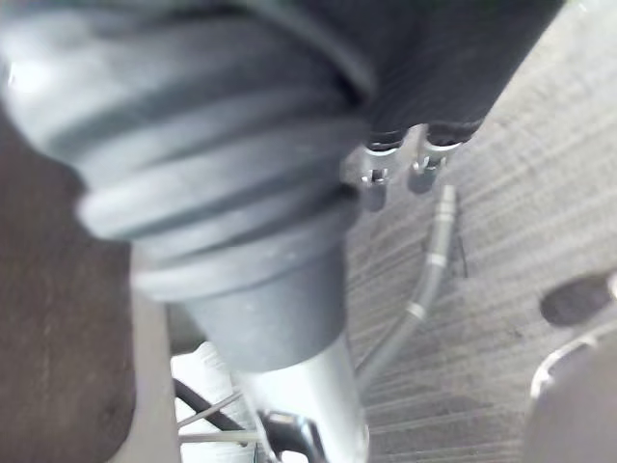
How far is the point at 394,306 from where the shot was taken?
23.48 inches

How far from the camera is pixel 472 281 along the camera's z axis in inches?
19.91

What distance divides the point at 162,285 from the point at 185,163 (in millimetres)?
29

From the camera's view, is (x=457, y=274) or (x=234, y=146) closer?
(x=234, y=146)

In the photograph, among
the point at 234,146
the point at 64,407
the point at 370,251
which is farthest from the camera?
the point at 370,251

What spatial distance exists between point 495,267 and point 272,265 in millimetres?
535

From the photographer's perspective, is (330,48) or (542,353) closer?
(330,48)

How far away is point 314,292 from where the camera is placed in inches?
2.85

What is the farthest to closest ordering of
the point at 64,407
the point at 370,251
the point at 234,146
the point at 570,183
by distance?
the point at 370,251 > the point at 570,183 > the point at 64,407 > the point at 234,146

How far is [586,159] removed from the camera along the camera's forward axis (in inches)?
16.30

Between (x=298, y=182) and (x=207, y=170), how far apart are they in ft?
0.062

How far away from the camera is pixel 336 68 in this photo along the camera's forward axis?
2.50 inches

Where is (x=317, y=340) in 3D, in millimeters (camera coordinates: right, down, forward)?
(4, 27, 81)

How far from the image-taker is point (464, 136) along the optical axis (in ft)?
0.542

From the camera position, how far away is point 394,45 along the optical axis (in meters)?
0.078

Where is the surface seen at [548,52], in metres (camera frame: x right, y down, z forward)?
(0.384, -0.297, 0.445)

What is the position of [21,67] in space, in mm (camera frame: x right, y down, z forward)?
(-47, -29, 47)

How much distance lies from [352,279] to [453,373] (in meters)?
0.260

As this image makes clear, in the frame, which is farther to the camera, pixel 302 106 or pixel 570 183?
pixel 570 183

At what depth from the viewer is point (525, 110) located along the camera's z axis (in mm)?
464

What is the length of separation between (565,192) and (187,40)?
56.2cm

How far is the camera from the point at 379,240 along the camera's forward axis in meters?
0.623

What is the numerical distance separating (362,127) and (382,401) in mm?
664
